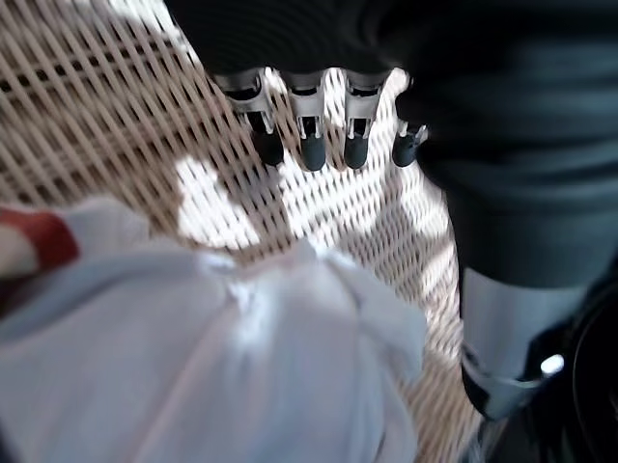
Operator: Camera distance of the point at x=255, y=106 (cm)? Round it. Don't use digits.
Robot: Thirteen centimetres.
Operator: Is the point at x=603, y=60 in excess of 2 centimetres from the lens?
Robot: Yep.
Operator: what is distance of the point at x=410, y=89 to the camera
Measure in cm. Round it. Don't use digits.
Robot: Six centimetres.
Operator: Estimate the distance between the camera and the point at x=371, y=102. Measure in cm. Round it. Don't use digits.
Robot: Fourteen centimetres.
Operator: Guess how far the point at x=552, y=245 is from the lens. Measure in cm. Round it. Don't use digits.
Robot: Six centimetres.
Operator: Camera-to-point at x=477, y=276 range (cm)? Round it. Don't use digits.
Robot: Eight centimetres.
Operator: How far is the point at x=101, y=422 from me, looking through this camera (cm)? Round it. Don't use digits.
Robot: Twelve centimetres.
